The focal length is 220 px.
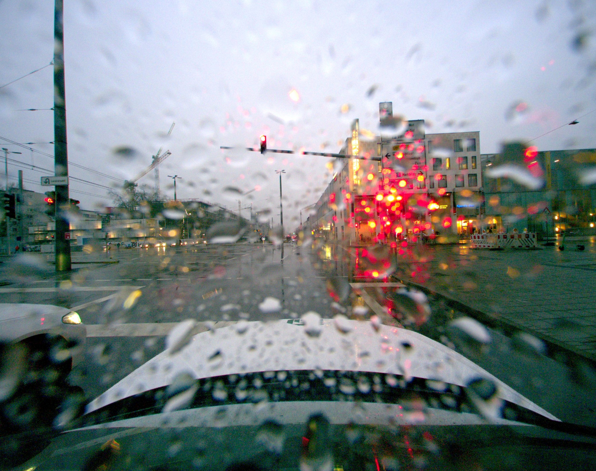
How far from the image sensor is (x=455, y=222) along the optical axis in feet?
145

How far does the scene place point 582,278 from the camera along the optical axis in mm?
5937

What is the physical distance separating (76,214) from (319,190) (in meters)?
49.0

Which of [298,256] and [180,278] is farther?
[298,256]

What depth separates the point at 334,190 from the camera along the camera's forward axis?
61.4 meters

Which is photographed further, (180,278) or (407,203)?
(407,203)

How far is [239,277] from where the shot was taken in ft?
26.1

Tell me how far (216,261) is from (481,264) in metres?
12.8

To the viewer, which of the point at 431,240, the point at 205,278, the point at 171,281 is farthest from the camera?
the point at 431,240

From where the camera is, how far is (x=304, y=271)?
912 cm

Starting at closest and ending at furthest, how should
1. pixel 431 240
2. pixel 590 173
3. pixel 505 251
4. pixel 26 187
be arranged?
pixel 26 187
pixel 505 251
pixel 431 240
pixel 590 173

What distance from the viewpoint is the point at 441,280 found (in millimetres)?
6558

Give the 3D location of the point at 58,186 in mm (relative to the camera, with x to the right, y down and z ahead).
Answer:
(-10975, -2137, 10052)

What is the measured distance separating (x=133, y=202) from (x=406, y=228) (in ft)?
269

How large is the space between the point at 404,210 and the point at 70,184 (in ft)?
151

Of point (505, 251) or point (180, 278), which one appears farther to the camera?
point (505, 251)

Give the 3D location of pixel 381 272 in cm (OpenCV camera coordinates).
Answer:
(308, 146, 866)

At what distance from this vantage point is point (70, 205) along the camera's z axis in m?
10.2

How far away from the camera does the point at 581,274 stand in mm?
6516

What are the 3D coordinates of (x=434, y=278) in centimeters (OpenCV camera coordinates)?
(422, 138, 708)

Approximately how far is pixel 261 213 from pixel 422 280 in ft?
115

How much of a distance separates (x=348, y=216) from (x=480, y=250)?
33007 mm

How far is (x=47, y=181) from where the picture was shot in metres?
9.99
